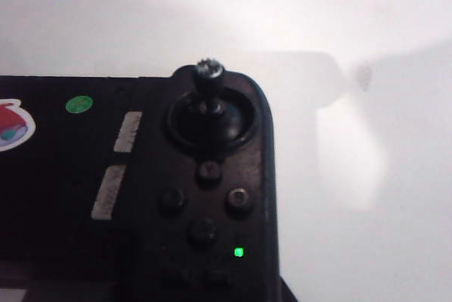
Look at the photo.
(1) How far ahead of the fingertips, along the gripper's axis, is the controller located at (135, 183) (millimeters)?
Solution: Estimated 12 millimeters.
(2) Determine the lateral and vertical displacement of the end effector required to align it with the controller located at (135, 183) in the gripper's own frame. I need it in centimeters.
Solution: The gripper should go 1.8 centimeters left and 2.4 centimeters up.
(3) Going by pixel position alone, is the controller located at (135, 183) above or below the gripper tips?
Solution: In the photo, the controller located at (135, 183) is above the gripper tips.
